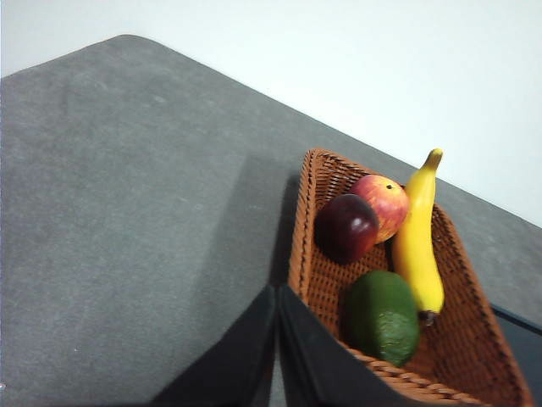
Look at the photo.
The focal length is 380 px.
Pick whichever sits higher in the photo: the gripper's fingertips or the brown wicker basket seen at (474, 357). In the photo, the gripper's fingertips appear higher than the brown wicker basket seen at (474, 357).
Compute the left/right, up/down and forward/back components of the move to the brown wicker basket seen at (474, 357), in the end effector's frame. Using the gripper's own axes, the move from the fingertips to the brown wicker basket seen at (474, 357) is 16.4 cm right, 16.3 cm down and 15.3 cm forward.
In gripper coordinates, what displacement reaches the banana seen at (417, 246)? The TCP reaches the banana seen at (417, 246) after a tool-frame translation of 14.7 cm right, 11.4 cm down and 26.2 cm forward.
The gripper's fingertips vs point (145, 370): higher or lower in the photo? The gripper's fingertips are higher in the photo.
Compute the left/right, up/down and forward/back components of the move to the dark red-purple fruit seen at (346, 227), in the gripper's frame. Go 6.5 cm right, 7.8 cm down and 23.0 cm forward.
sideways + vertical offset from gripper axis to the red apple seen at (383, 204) The alignment correction needed for the red apple seen at (383, 204) in gripper coordinates is 11.1 cm right and 7.3 cm down.
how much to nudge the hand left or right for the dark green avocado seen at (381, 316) Around 7.7 cm right.
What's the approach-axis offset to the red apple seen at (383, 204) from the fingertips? Roughly 27.7 cm.
